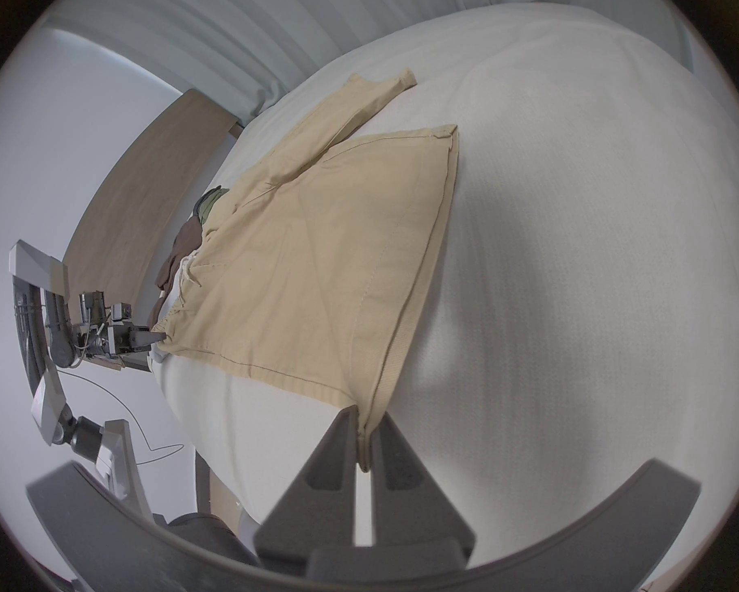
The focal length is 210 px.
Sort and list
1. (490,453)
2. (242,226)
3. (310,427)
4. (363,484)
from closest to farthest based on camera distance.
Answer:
1. (490,453)
2. (363,484)
3. (310,427)
4. (242,226)

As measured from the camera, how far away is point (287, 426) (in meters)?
0.14

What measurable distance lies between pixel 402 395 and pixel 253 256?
22.0 centimetres

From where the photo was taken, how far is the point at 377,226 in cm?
13.9

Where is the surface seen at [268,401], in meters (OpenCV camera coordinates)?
(-0.087, 0.092, 0.160)

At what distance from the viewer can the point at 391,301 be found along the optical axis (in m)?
0.11

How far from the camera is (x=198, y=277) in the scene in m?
0.28

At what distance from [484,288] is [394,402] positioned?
80 millimetres

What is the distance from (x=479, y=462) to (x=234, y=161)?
1020mm

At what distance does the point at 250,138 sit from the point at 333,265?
0.96m

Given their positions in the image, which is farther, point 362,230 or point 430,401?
point 362,230

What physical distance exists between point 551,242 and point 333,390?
0.504 feet

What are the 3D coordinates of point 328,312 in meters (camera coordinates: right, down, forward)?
(-0.027, 0.011, 0.136)

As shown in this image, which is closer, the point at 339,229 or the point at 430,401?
the point at 430,401

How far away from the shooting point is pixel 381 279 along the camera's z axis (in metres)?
0.12

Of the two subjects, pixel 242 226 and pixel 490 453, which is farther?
pixel 242 226

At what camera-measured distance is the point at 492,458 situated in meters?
0.08

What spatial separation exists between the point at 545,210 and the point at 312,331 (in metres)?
0.17

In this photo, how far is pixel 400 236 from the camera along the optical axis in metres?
0.13

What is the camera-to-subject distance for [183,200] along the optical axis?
76.3cm

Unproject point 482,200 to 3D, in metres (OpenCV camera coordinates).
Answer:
(0.072, -0.061, 0.119)

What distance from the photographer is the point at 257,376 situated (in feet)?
0.55

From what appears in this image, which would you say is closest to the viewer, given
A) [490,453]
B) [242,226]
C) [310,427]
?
[490,453]
